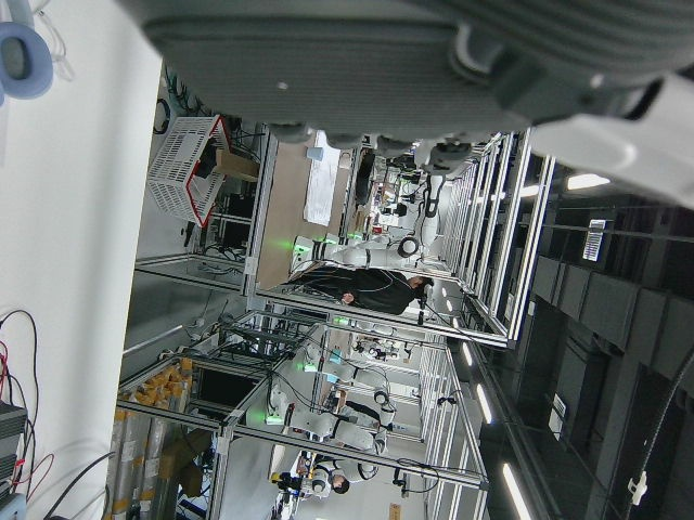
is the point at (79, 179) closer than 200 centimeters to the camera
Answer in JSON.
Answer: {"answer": true}
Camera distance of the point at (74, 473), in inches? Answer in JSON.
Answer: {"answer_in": 39.4}
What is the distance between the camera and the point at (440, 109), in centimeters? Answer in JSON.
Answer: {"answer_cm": 10.4}
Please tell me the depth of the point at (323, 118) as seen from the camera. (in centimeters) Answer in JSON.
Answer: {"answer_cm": 11.0}
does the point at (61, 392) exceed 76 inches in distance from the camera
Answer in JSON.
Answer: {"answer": false}
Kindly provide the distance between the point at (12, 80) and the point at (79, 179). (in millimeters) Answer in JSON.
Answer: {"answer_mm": 221}
